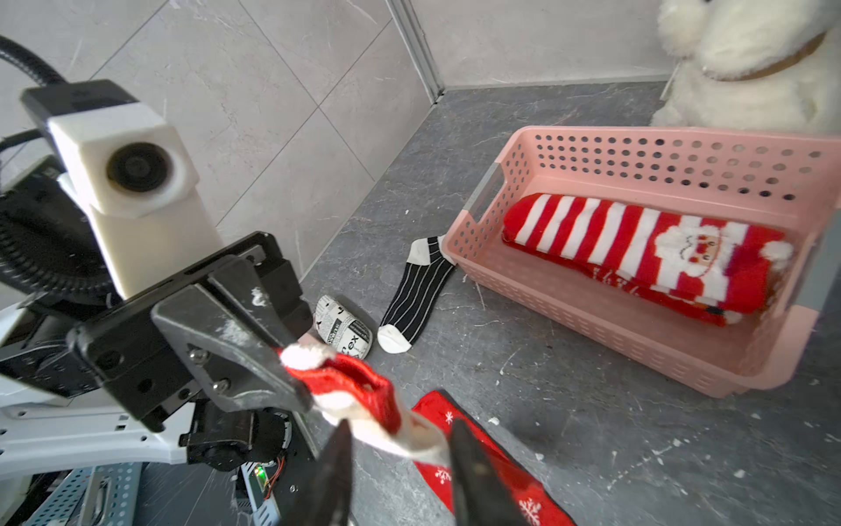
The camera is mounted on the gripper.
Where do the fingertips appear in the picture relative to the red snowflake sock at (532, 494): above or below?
above
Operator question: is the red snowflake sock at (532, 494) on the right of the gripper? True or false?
true
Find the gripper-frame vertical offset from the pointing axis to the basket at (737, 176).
3.1 centimeters up
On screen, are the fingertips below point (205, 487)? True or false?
false
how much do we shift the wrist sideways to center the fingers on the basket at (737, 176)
32.2 centimeters to the right
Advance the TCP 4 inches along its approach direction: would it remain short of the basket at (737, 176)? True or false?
true
